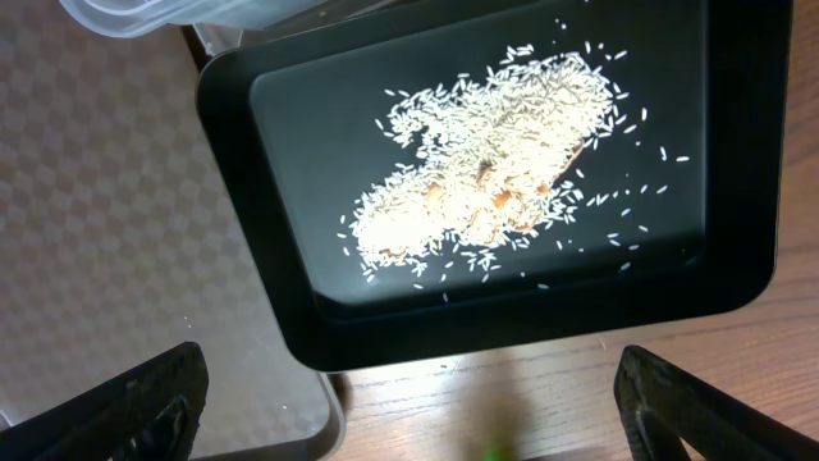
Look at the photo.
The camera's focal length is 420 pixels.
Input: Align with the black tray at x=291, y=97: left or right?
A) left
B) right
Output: A
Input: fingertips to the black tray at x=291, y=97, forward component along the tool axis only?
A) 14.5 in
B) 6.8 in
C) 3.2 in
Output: B
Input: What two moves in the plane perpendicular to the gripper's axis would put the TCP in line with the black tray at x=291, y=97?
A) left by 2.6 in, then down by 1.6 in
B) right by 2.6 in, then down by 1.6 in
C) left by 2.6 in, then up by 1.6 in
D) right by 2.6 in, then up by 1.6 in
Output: C
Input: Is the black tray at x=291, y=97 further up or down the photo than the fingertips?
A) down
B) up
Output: B
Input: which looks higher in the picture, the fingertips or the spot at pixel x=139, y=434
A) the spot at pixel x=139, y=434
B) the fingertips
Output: B
